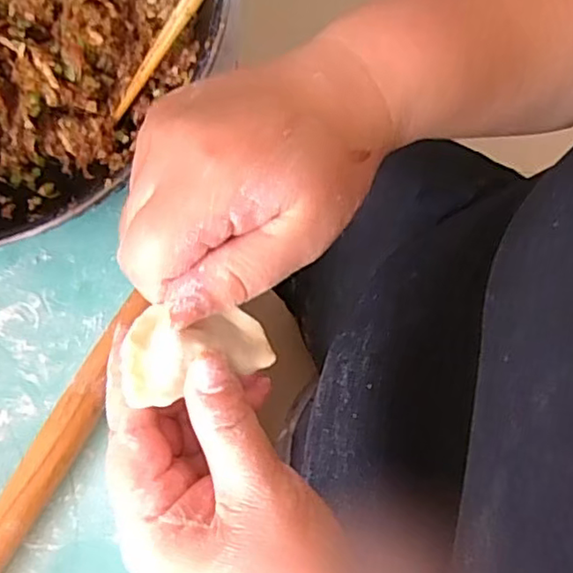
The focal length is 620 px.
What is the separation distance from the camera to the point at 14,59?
1.357 ft

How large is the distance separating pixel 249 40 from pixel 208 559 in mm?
1996

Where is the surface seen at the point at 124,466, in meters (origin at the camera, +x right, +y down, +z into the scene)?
(-0.052, 0.059, 0.196)

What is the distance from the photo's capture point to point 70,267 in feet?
1.39

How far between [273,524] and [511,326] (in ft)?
0.35

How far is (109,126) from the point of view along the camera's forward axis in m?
0.45

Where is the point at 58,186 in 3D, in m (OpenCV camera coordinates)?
(-0.157, -0.066, 0.443)

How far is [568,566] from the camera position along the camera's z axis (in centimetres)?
16.2

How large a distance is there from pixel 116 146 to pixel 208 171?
0.892 ft

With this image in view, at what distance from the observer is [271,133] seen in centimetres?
19.7

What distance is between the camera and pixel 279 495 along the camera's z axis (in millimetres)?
194

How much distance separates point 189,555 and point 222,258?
0.09 m

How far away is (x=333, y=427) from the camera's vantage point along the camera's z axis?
34.1 centimetres

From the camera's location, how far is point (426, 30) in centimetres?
23.5

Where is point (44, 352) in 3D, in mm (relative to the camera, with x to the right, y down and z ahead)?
(-158, 46, 405)

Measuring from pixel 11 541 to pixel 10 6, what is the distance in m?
0.33

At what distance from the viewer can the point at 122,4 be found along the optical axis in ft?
1.42
